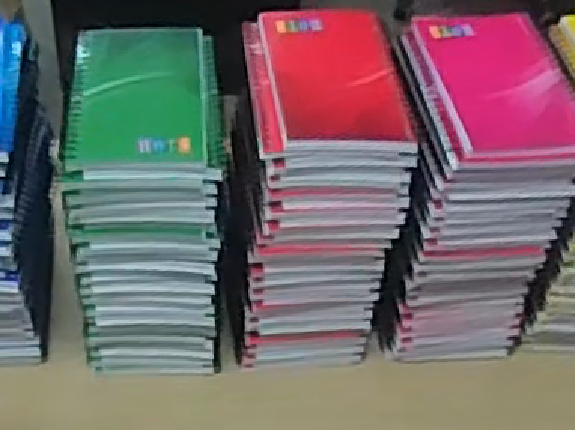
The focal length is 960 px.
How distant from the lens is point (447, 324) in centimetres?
72.7

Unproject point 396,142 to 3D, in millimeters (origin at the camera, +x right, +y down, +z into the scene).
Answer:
(65, -44, 577)

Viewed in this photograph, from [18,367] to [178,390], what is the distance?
120mm

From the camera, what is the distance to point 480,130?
0.588m

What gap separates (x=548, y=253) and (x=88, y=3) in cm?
192.7

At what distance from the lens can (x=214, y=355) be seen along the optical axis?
712 millimetres

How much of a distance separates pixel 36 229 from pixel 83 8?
1.820m

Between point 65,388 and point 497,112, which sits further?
point 65,388

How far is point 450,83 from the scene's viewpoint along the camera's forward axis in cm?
61.7

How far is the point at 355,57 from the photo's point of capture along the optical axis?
63.2cm

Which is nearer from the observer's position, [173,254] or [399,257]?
[173,254]

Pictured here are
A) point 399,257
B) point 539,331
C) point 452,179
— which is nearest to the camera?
point 452,179

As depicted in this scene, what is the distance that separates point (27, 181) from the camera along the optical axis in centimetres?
65.1

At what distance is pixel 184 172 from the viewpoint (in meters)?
0.563

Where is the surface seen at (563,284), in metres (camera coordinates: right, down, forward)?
(0.196, 0.049, 0.701)

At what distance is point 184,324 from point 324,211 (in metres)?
0.141

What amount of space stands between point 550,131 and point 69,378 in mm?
376

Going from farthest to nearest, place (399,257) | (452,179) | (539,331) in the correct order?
(539,331) > (399,257) > (452,179)

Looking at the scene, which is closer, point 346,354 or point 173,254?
point 173,254

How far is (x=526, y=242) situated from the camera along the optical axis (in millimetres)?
651

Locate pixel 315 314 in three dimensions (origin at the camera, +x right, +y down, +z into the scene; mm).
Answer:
(20, 71, 696)

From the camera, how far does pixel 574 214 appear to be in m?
0.639

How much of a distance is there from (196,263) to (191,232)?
32 mm
